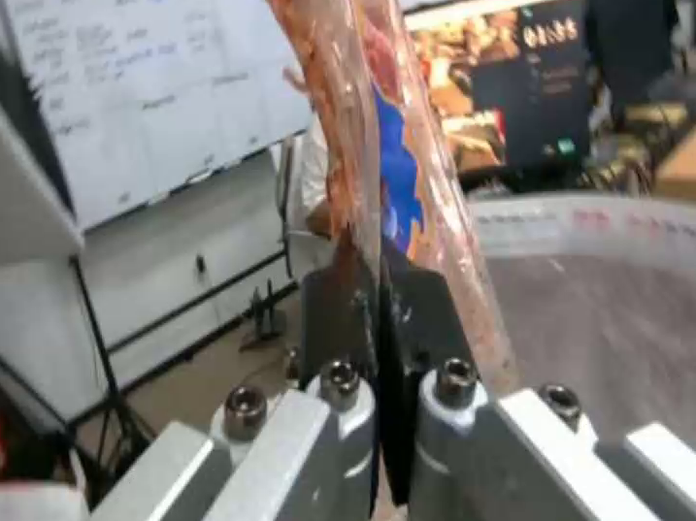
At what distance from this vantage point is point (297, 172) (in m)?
2.043

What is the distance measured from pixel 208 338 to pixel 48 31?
1586 mm

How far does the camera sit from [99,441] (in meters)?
2.445

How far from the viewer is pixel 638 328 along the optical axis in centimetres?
29.3

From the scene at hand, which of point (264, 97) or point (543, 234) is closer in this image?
point (543, 234)

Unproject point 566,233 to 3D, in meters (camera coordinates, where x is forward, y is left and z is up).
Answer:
(0.313, -0.141, 0.013)

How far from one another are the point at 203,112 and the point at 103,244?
2.645 ft

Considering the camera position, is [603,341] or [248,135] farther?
[248,135]

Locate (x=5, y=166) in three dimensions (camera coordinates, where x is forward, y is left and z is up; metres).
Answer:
(1.250, 0.949, 0.196)

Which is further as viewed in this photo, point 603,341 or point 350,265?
point 603,341

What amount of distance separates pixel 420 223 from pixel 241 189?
3.087 meters

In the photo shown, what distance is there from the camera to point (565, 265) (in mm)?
317

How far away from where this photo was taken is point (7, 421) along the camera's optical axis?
7.206 ft

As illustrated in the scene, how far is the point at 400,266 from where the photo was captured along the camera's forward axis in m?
0.129

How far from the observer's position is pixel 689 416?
26.5 cm

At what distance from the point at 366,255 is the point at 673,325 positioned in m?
0.234

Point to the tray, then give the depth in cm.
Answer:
[363,107], 13.6 cm

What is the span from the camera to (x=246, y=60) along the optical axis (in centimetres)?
288.8
